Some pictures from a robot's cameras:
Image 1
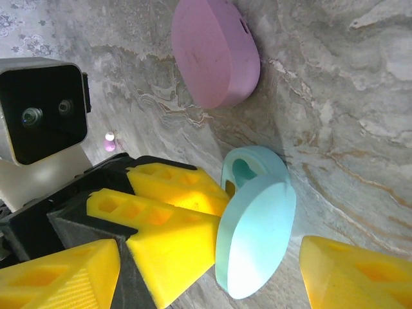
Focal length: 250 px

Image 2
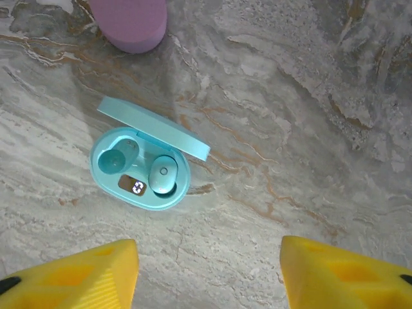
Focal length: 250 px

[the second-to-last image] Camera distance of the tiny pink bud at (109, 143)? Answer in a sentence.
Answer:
From the lens, the tiny pink bud at (109, 143) is about 14.2 in away.
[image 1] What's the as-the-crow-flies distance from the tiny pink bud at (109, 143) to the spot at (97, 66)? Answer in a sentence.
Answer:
The straight-line distance between the tiny pink bud at (109, 143) and the spot at (97, 66) is 4.3 in.
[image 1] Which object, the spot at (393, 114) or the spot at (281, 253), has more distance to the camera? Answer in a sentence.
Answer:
Of the spot at (393, 114) and the spot at (281, 253), the one farther from the camera is the spot at (281, 253).
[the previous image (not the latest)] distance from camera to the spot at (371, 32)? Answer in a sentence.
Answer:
The range from the camera to the spot at (371, 32) is 3.4 in.
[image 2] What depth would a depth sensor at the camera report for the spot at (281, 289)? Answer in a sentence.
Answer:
The range from the camera to the spot at (281, 289) is 6.9 in.
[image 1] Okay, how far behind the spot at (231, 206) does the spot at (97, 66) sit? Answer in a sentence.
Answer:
The extra depth of the spot at (97, 66) over the spot at (231, 206) is 10.1 in.
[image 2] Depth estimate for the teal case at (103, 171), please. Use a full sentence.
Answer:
The camera's distance to the teal case at (103, 171) comes out to 5.6 in.
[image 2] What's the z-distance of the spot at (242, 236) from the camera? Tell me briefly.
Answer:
The depth of the spot at (242, 236) is 6.7 in.
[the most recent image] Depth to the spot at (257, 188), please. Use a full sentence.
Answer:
The camera's distance to the spot at (257, 188) comes out to 6.8 in.
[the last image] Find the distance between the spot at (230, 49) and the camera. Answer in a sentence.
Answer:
The spot at (230, 49) lies at roughly 6.6 in from the camera.
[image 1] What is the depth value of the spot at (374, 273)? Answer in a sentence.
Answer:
The spot at (374, 273) lies at roughly 2.8 in from the camera.
